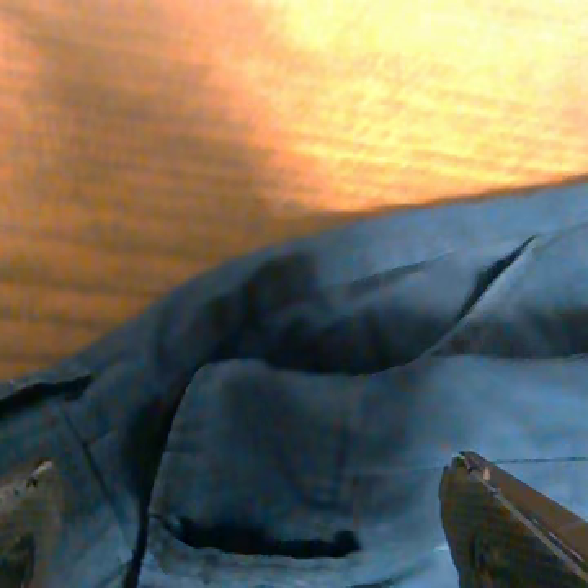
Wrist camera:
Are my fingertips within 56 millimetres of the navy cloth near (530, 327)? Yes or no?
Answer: no
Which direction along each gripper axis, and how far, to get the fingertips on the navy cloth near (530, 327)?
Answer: right: 100 millimetres, then down: 21 millimetres, then forward: 93 millimetres
